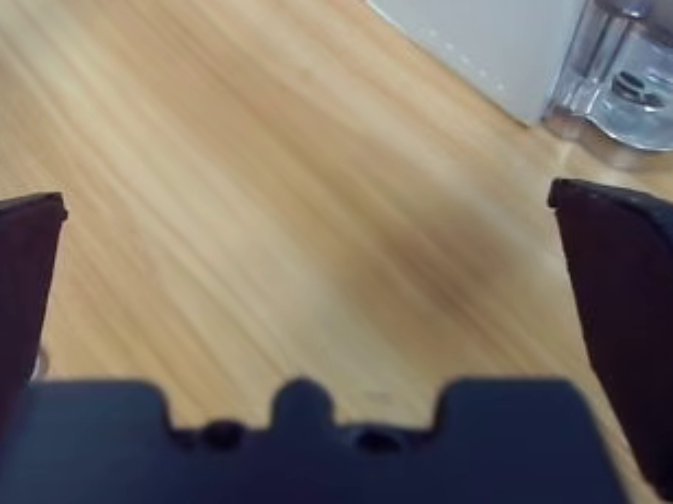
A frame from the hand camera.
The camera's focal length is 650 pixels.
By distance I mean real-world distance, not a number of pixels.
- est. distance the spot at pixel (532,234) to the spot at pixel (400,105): 99 millimetres
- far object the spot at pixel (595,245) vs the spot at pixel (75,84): The spot at pixel (75,84)
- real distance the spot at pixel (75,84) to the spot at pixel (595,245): 361 millimetres
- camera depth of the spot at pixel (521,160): 340 millimetres
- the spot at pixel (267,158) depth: 360 millimetres
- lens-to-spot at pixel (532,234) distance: 328 millimetres
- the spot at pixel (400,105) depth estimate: 358 millimetres
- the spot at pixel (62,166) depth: 375 millimetres
